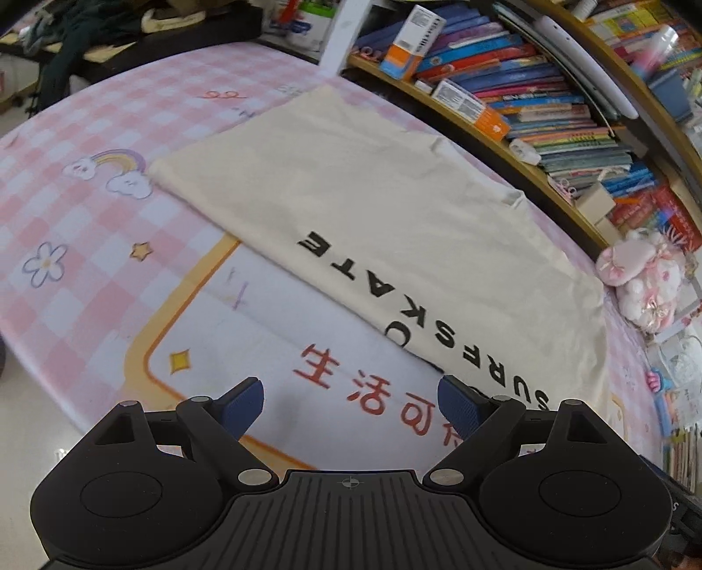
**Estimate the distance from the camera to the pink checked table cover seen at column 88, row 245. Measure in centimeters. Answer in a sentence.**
Its depth is about 17.0 cm.

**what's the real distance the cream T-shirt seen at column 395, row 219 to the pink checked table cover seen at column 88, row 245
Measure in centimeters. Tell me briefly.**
Roughly 26.2 cm in a straight line.

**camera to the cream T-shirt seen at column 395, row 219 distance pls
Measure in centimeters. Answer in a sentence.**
It's about 30.0 cm away.

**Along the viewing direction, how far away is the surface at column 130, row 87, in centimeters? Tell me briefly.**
Looks like 27.4 cm.

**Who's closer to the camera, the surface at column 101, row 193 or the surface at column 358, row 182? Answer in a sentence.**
I'd say the surface at column 101, row 193.

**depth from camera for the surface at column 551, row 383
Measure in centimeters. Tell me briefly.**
About 26.5 cm from the camera.

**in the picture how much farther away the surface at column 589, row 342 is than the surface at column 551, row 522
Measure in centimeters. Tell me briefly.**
About 27.4 cm.

